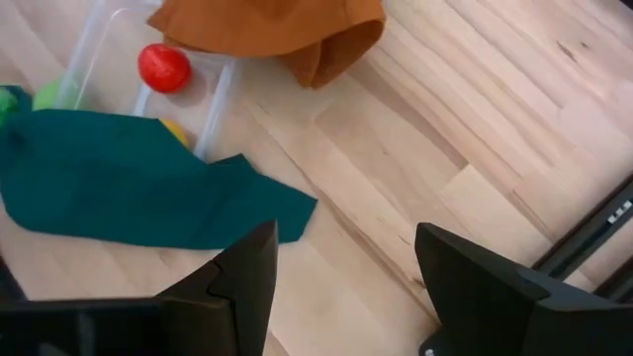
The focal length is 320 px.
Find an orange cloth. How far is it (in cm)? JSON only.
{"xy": [317, 33], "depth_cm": 23.1}
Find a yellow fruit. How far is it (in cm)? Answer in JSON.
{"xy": [174, 128], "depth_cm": 34.5}
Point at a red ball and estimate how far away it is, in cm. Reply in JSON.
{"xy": [163, 62], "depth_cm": 35.1}
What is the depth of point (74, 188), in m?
0.325
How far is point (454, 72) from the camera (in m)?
0.364
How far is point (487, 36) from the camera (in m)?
0.367
